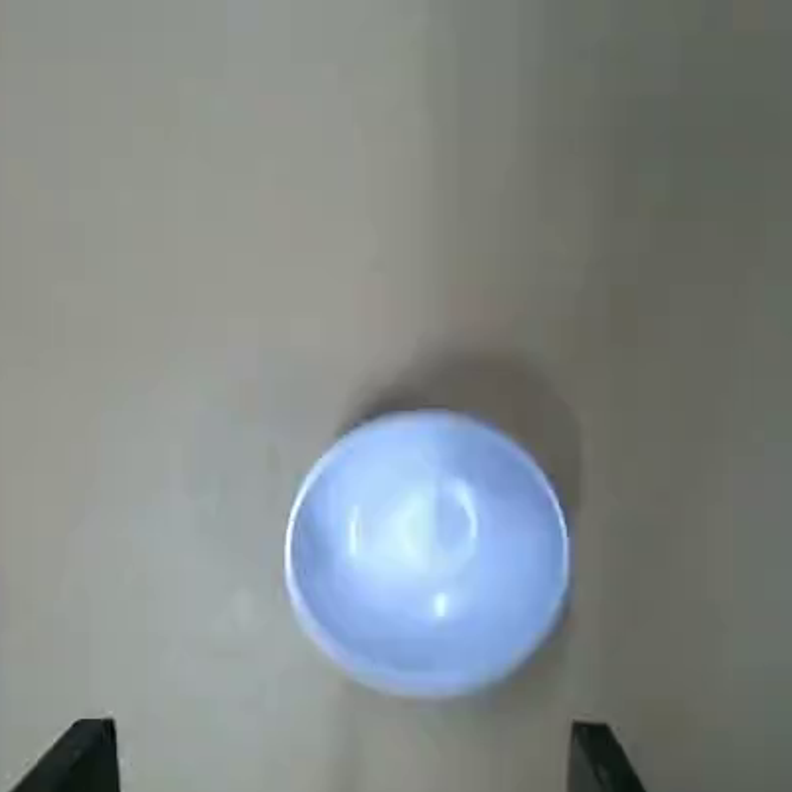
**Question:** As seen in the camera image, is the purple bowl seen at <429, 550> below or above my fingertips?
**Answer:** above

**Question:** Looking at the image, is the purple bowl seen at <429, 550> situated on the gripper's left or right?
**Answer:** right

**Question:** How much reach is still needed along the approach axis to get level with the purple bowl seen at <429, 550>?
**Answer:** about 26.2 cm

